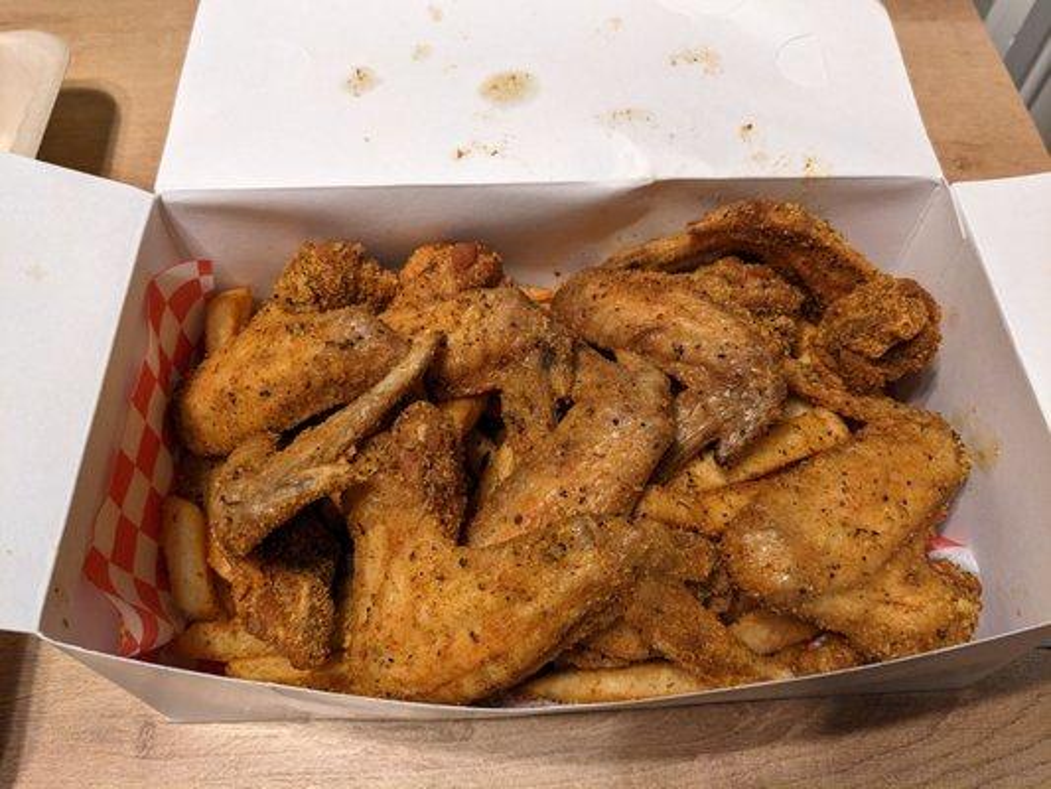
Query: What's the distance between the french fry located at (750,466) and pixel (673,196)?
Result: Close to 8.2 cm.
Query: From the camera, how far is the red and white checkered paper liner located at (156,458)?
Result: 35.9 cm.
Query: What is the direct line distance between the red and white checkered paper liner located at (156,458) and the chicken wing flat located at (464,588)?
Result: Straight line: 9.9 cm.
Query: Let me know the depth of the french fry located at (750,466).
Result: Estimated at 35.5 cm.
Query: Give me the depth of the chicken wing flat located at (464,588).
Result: The camera is 31.6 cm from the chicken wing flat located at (464,588).
